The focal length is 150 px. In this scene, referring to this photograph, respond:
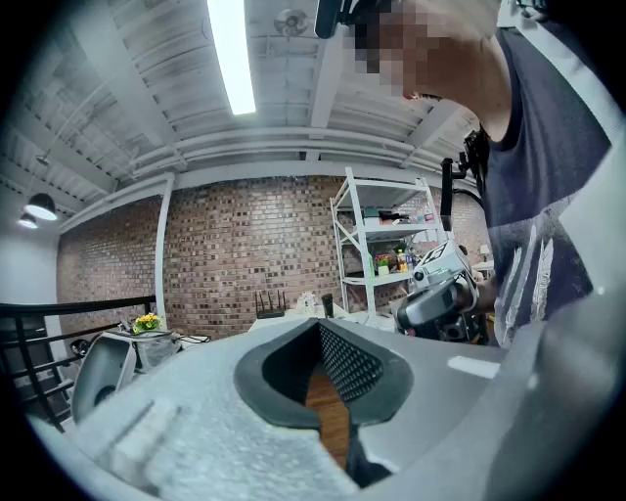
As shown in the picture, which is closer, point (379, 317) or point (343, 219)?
point (379, 317)

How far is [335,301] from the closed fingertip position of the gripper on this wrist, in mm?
1598

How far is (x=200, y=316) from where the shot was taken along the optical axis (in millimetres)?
1341

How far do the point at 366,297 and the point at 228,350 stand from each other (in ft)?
5.88

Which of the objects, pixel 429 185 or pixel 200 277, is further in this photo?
pixel 429 185

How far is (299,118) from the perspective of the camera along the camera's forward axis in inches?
58.21

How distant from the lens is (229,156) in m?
1.70

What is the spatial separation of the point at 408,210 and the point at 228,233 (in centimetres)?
228.8

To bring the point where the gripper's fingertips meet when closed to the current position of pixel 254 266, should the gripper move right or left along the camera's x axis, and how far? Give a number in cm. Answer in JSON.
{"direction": "left", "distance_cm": 64.8}

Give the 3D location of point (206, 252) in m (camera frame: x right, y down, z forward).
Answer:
(-1.219, 0.057, 1.477)

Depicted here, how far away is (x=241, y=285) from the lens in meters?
1.48

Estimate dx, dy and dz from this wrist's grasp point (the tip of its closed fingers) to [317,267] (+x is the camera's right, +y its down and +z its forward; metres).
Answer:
(0.032, 0.165, 1.520)

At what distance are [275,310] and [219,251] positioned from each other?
90.3 centimetres

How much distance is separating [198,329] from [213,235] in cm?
110.8

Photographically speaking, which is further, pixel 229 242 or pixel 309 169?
pixel 309 169

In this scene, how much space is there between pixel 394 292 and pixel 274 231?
1.65 m

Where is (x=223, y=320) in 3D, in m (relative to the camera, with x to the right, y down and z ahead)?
(-0.988, 0.795, 1.380)

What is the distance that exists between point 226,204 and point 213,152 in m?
0.65

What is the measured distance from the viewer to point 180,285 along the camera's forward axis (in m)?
1.36

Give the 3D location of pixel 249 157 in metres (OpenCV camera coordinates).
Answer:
(-0.869, -1.239, 1.739)

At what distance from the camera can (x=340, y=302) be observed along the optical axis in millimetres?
1595

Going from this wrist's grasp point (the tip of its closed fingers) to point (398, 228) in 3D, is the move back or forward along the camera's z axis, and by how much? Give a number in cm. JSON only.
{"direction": "forward", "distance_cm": 103.5}

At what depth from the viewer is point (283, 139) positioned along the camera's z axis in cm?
147.5

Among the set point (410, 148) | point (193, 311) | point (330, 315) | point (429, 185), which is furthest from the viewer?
point (429, 185)

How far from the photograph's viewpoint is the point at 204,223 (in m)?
1.52

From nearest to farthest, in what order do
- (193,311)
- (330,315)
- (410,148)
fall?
(330,315) → (193,311) → (410,148)

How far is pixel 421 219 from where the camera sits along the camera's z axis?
1.25 m
